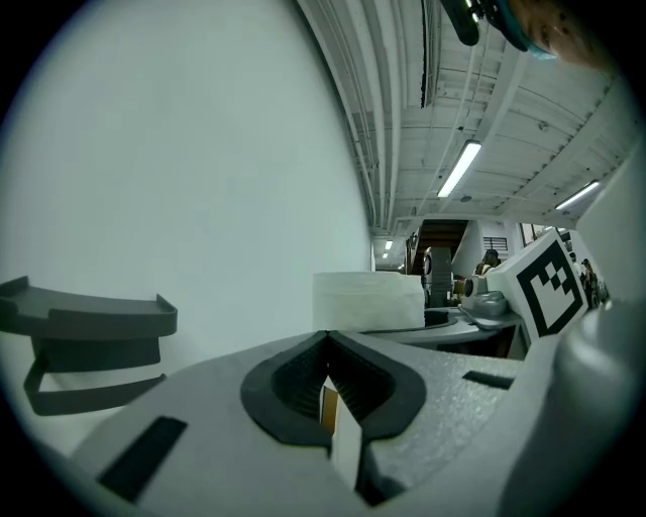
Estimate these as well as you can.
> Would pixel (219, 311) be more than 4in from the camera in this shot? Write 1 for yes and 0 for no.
1
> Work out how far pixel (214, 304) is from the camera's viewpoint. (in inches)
The camera is 8.9in from pixel (214, 304).
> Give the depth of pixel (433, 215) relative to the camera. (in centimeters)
Somewhere near 307.9cm.
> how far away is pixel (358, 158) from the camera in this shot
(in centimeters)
Depth: 173.1cm.
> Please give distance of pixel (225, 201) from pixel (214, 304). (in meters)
~0.188m
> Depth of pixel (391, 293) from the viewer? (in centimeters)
Its depth is about 11.5cm.
